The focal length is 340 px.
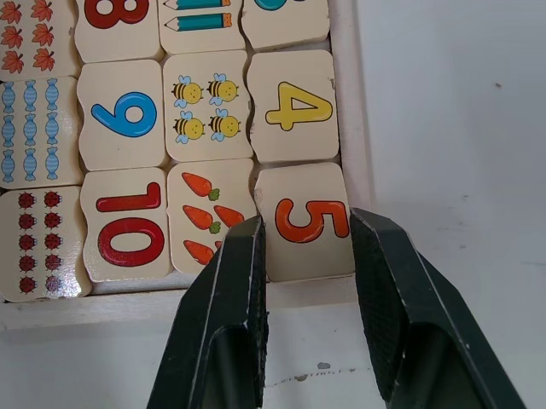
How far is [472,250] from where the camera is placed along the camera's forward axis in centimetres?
10.7

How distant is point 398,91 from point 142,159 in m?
0.086

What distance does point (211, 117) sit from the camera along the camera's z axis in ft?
0.348

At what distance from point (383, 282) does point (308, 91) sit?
0.064 m

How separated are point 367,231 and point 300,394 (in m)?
0.063

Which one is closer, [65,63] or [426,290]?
[426,290]

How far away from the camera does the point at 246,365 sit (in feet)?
0.210

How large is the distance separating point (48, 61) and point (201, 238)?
77 millimetres

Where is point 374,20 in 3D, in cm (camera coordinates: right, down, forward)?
(3.4, -6.0, 10.8)

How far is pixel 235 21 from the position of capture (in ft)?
0.349

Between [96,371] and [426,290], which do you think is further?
[96,371]

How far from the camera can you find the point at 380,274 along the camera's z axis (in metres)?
0.073

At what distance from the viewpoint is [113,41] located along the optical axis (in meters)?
0.107

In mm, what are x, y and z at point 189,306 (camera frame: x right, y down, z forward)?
(-16, 20, 64)

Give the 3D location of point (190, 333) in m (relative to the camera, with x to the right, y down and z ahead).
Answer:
(-0.015, 0.023, 0.059)

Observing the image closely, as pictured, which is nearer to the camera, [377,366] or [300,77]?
[377,366]

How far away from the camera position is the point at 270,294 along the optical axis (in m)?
0.108

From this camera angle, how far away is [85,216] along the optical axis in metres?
0.106

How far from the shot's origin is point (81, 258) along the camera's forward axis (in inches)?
4.19

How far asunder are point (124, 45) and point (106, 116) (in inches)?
0.94

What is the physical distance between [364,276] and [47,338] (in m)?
0.106
